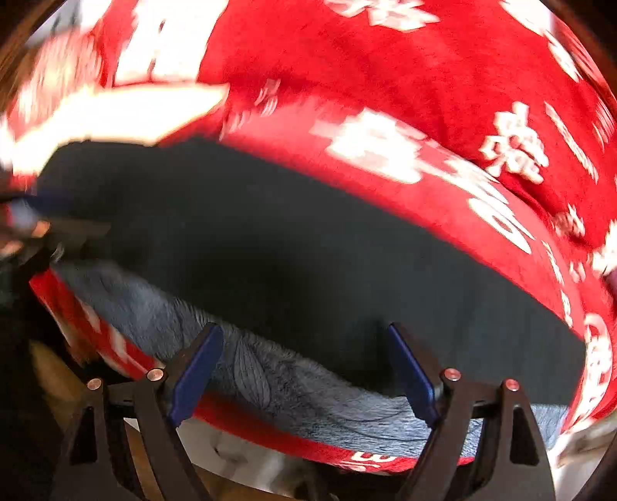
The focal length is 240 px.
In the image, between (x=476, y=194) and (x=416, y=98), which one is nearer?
(x=476, y=194)

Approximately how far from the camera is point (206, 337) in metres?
0.096

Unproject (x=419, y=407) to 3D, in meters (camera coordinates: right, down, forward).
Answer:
(0.044, 0.055, 0.070)

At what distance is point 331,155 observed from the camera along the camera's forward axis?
23.1 cm

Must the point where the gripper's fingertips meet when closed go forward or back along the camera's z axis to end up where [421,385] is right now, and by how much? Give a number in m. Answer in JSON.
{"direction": "back", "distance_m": 0.058}

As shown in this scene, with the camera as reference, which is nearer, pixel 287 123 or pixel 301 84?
pixel 287 123

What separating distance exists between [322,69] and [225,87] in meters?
0.224

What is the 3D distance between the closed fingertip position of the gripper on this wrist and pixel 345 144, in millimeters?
227

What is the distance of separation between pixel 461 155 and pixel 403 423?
0.532 metres

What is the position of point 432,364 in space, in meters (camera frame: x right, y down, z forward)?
(0.051, 0.040, 0.078)

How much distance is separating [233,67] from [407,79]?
0.363 metres

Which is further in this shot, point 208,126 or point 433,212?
point 208,126

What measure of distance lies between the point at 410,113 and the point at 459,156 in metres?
0.150

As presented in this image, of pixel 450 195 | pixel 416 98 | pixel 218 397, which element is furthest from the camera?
pixel 416 98

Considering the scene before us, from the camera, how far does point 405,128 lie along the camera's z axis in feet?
1.286

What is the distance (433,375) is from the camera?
7.1 centimetres

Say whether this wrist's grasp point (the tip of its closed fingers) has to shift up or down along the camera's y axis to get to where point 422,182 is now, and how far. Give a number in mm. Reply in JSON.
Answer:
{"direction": "up", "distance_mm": 125}

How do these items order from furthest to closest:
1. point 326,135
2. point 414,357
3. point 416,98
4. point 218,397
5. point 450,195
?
point 416,98 > point 326,135 > point 450,195 > point 218,397 > point 414,357

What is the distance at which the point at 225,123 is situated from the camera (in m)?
0.348

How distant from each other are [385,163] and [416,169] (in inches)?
1.79

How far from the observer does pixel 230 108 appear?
15.36 inches

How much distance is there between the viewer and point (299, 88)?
1.277 ft

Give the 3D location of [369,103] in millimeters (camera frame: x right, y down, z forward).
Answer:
(130, -315, 379)

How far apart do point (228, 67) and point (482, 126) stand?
1.820ft

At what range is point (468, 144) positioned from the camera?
369 mm

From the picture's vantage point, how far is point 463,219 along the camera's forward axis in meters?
0.198

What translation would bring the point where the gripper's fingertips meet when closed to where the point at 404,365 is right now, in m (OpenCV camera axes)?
(0.042, 0.007, -0.041)
